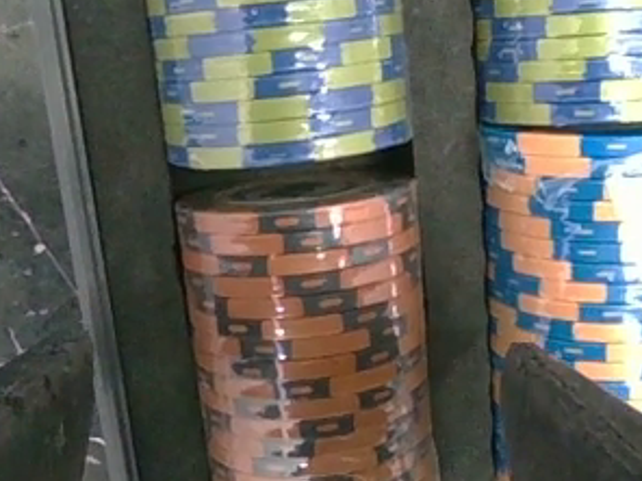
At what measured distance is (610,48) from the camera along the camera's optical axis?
13.6cm

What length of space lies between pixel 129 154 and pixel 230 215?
0.071 feet

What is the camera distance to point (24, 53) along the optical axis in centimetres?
19.2

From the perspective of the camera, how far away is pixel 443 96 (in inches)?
5.97

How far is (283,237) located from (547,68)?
0.047m

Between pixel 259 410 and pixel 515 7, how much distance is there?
0.239 feet

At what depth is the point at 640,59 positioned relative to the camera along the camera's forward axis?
0.448 feet

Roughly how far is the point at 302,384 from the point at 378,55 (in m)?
0.051

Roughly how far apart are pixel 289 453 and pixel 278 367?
1.5 centimetres

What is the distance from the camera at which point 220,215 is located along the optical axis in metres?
0.141

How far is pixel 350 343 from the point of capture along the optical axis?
0.144 metres

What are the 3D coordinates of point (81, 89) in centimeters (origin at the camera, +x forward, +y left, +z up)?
(14.6, 3.7, 2.3)

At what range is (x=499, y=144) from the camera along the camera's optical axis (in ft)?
0.484

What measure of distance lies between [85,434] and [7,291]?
7.2cm

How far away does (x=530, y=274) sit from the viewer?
0.495ft

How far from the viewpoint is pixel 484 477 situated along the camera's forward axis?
0.169 metres

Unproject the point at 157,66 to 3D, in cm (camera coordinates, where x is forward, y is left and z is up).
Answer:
(14.3, 2.5, 2.7)

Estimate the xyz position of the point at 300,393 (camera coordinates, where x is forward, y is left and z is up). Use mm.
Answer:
(144, 3, -23)
